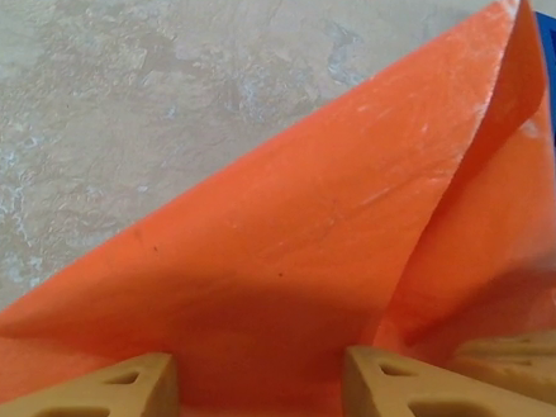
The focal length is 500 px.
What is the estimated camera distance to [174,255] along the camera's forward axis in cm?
8.5

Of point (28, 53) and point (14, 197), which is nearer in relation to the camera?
point (14, 197)

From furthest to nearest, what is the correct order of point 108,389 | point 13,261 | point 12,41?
1. point 12,41
2. point 13,261
3. point 108,389

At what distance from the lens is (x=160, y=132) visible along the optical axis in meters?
0.283

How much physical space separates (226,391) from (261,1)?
12.21 inches

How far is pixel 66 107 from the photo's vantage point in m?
0.267

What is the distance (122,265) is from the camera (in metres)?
0.086

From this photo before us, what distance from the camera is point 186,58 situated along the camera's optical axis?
30.8 centimetres

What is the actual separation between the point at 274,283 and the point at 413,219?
0.087 ft

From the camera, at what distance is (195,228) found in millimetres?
85

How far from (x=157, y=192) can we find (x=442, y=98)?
207 mm

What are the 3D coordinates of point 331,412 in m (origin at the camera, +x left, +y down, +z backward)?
(-0.011, 0.043, -0.106)

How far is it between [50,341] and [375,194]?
66mm

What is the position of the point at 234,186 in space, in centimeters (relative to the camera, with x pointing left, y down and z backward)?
(0.8, -0.4, -8.6)

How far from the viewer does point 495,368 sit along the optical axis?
96mm

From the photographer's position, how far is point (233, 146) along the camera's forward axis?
297 mm

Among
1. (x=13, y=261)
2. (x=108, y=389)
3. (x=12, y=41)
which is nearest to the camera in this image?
(x=108, y=389)

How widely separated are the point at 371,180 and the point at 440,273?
0.131 ft

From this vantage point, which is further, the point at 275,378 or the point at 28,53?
the point at 28,53

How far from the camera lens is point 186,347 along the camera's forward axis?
93 mm

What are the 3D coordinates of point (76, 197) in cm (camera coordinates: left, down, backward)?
(10.5, -0.6, -25.1)

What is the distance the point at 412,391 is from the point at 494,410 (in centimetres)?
1.1

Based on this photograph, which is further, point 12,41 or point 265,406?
point 12,41
